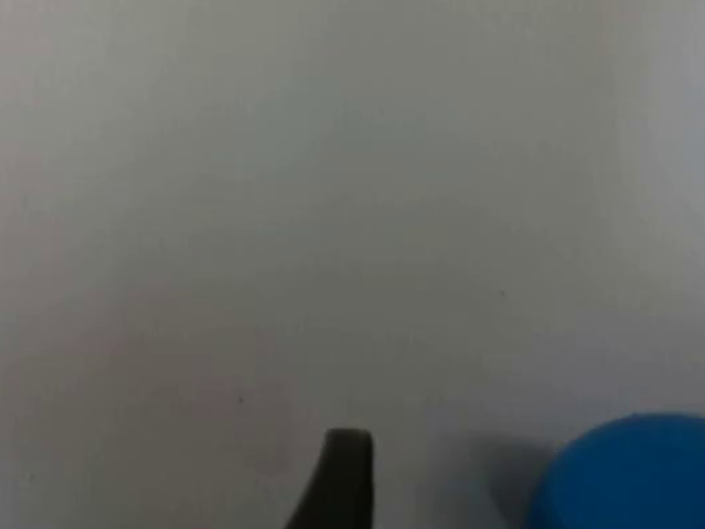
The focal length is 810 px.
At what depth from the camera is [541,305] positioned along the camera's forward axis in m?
0.131

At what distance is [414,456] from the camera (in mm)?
135

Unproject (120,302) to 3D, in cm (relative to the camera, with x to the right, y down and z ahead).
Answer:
(-3.7, 0.6, 13.0)

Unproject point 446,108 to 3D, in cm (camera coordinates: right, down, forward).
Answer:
(1.4, -2.4, 12.6)

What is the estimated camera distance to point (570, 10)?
0.406 ft

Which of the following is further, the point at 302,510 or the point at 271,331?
the point at 271,331

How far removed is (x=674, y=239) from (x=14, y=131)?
0.104 meters

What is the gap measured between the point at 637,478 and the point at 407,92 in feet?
0.209

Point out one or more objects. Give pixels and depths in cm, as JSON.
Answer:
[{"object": "ball", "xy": [648, 496], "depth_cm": 10.1}]

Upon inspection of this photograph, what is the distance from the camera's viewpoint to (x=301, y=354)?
0.132m

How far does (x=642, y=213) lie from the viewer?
5.08 inches

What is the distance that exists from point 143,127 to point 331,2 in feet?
0.113

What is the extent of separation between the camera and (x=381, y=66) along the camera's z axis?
0.124 m

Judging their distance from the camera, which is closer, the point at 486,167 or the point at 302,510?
the point at 302,510

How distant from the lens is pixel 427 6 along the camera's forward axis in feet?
0.404

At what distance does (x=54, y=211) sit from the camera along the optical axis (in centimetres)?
12.7

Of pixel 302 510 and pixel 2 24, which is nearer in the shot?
pixel 302 510

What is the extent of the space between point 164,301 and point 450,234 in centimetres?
4.7
